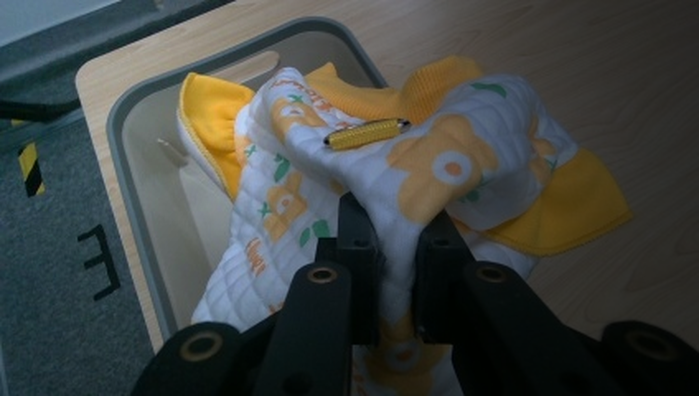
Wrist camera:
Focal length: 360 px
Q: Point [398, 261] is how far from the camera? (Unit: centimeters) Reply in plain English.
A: Around 8.5 cm.
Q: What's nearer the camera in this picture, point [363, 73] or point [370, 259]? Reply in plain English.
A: Going with point [370, 259].
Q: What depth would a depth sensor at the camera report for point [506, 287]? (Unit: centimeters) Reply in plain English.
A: Approximately 6.7 cm.
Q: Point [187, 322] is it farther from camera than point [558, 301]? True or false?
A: false
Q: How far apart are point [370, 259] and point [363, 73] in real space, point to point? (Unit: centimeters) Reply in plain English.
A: About 23.0 cm apart.
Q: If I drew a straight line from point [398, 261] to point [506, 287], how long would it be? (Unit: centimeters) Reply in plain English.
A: Around 2.5 cm, point to point.
